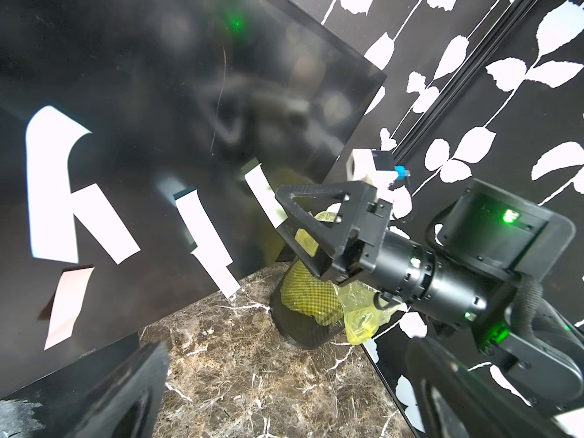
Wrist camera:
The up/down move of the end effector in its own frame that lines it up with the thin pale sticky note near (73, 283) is 43 millimetres down.
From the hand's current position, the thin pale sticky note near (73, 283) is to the left.
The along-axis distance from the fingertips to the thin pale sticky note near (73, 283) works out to 84 millimetres.
